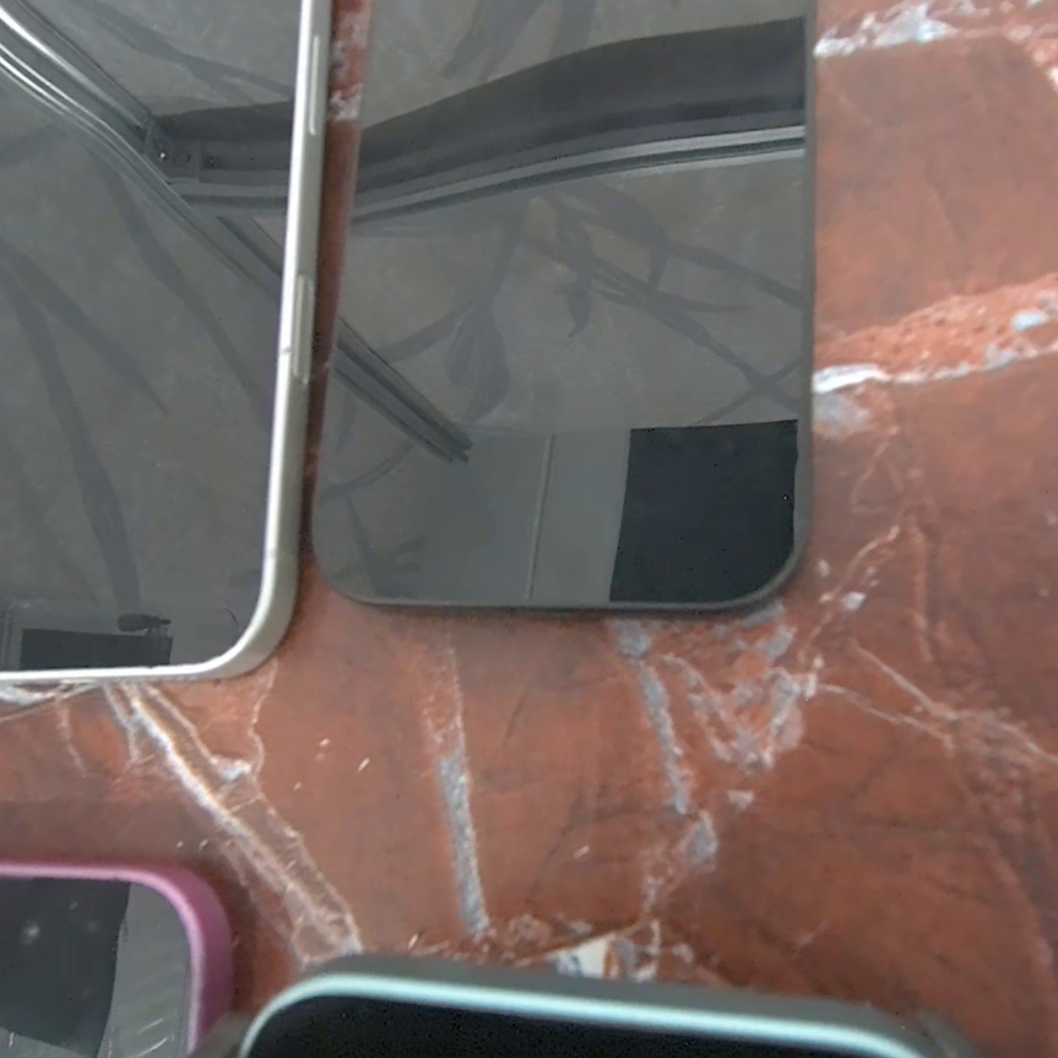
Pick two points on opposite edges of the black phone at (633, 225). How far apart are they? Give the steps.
Physical size ≈ 7.1 cm
Opposite edges: (347, 222), (813, 227)
Apparent size = sqrt((813 - 347)^2 + (227 - 222)^2) = 466 px
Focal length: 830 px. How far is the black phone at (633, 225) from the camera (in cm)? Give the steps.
Distance from the camera = focal length * physical size / apparent size = 830 * 7.1 / 466 = 12.6 cm
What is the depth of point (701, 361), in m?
0.12
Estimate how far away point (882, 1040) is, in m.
0.07
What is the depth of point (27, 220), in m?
0.15
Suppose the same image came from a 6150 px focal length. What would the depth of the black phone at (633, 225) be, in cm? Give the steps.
Distance from the camera = focal length * physical size / apparent size = 6150 * 7.1 / 466 = 93.7 cm
